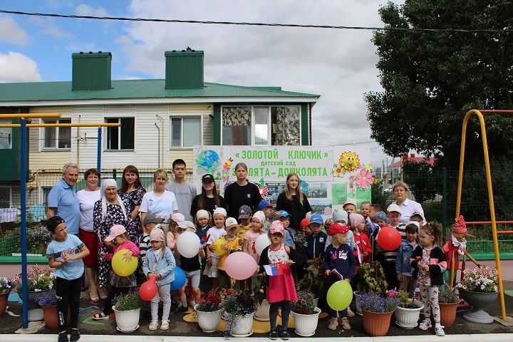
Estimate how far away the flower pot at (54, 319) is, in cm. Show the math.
Opposite edges: (43, 317), (70, 317)
Actual size ≈ 32.4 cm
Size in the image = 70 - 43 = 27 px
Focal length ≈ 380 px
Depth = focal length * actual size / size in the image = 380 * 32.4 / 27 = 456.0 cm
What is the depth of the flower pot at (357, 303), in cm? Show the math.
Opposite edges: (355, 291), (359, 315)
Actual size ≈ 31.7 cm
Size in the image = sqrt((359 - 355)^2 + (315 - 291)^2) = 24 px
Depth = focal length * actual size / size in the image = 380 * 31.7 / 24 = 501.9 cm
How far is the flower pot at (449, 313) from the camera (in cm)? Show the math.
Opposite edges: (448, 303), (448, 327)
Actual size ≈ 29.6 cm
Size in the image = 327 - 303 = 24 px
Depth = focal length * actual size / size in the image = 380 * 29.6 / 24 = 468.7 cm
